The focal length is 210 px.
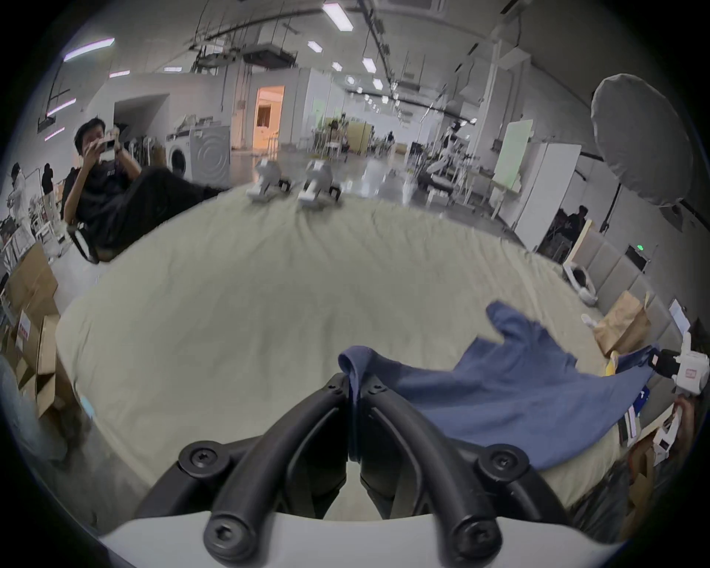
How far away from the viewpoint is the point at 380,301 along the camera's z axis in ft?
1.316

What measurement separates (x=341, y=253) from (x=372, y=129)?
22.410 feet

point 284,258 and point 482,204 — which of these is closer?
point 284,258

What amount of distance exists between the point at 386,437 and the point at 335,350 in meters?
0.244

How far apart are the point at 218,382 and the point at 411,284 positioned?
414 millimetres

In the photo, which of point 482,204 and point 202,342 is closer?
point 202,342

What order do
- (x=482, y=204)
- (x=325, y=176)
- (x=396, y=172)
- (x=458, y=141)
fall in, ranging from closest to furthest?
1. (x=325, y=176)
2. (x=458, y=141)
3. (x=482, y=204)
4. (x=396, y=172)

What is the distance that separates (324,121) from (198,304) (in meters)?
7.262

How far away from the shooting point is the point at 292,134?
535.3cm

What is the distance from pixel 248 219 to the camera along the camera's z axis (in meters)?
0.588

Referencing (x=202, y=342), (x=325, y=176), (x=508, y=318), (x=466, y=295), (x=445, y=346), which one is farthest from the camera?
(x=325, y=176)

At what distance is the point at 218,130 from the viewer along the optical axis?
4.939 feet

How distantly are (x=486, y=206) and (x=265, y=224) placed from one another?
5.022 meters

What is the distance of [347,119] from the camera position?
208.82 inches

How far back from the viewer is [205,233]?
0.488 metres

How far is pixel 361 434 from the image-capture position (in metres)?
0.085

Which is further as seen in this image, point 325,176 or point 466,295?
point 325,176

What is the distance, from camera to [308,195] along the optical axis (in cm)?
68.8

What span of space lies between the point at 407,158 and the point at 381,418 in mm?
6978

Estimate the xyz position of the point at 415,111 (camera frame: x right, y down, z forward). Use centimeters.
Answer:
(183.9, -527.4, 479.0)

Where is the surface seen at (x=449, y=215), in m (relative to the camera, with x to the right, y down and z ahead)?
(1.397, -1.028, 2.787)

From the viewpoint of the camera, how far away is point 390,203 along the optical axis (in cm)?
92.1

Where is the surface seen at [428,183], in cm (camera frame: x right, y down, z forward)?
(135.3, -187.6, 345.7)
